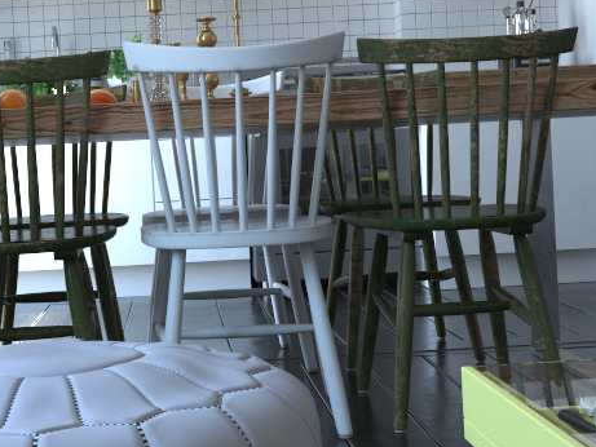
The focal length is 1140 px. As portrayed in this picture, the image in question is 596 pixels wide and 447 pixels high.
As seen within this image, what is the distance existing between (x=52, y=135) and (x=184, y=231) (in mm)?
343

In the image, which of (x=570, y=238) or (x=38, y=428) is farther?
(x=570, y=238)

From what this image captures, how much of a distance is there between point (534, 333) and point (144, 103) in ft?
4.77

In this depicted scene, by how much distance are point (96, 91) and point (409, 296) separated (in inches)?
42.1

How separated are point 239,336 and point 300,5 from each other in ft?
10.1

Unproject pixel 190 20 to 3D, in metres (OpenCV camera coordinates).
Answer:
(-0.50, -0.96, 5.30)

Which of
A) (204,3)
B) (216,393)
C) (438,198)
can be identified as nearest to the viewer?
(216,393)

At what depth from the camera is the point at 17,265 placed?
10.8 feet

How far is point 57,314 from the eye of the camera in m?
4.43

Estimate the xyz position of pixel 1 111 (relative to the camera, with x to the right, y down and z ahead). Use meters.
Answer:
(-0.62, -0.23, 2.32)

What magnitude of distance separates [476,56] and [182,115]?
611 mm

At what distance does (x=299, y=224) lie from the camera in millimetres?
2461

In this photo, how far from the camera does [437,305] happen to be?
8.65 ft

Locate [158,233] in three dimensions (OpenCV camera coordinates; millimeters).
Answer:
(-296, 20, 2396)

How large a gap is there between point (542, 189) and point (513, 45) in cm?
94

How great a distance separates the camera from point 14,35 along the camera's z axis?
521 centimetres

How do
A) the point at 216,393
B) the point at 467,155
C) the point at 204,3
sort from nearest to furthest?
the point at 216,393
the point at 467,155
the point at 204,3

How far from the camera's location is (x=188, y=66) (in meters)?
2.25

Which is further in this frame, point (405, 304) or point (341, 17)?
point (341, 17)

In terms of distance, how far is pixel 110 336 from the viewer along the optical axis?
3.03m

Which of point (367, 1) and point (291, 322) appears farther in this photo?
point (367, 1)

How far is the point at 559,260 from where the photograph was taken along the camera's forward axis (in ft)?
15.6

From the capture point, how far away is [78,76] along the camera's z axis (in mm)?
2270
